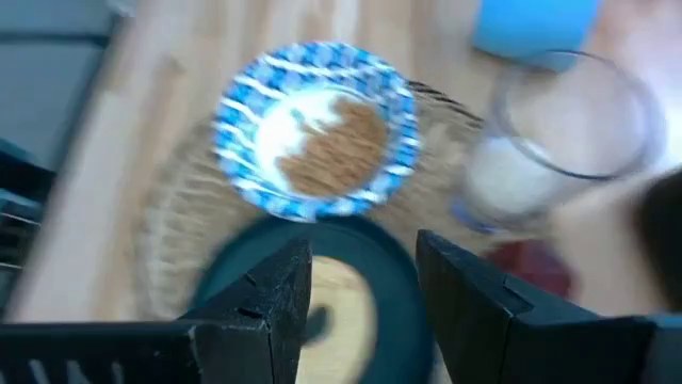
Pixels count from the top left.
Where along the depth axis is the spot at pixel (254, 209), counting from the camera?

Approximately 332 mm

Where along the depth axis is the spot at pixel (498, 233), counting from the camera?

Approximately 315 mm

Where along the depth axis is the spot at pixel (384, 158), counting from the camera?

Approximately 321 mm

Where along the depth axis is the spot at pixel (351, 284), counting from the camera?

Approximately 280 mm

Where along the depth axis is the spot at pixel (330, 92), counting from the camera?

Approximately 366 mm

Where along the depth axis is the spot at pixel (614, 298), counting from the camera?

Approximately 293 mm

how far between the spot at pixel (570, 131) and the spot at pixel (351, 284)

Approximately 197 mm

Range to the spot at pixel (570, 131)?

Approximately 243 mm

